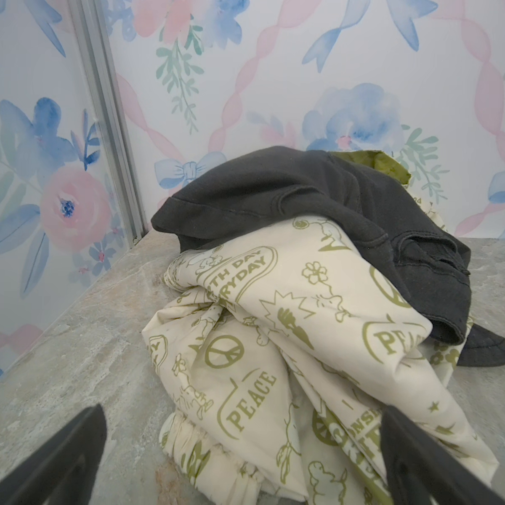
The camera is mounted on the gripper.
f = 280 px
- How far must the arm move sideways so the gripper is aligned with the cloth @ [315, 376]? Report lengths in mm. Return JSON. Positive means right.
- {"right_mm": 46}
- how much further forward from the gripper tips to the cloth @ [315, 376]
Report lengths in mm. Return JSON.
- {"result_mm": 58}
